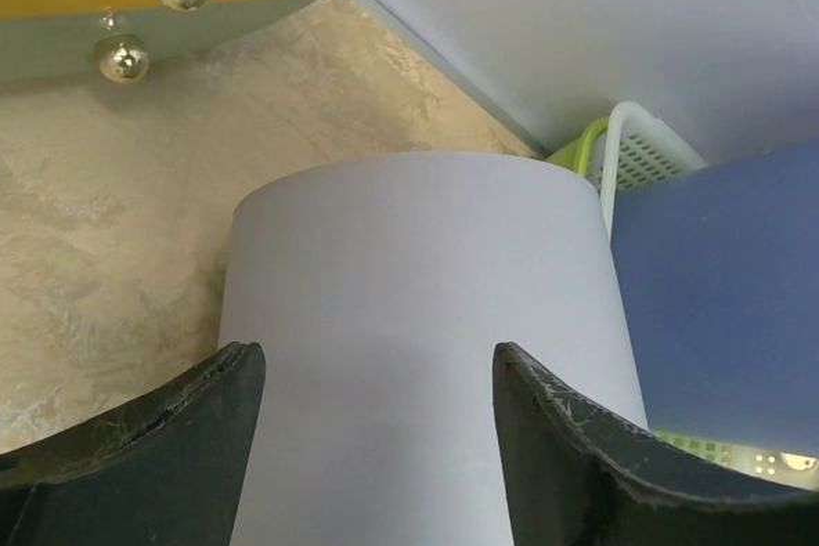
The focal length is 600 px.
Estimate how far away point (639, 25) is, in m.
0.43
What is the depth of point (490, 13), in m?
0.46
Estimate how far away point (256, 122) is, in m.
0.38
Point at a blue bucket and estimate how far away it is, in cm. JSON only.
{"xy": [800, 260], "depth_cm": 34.6}
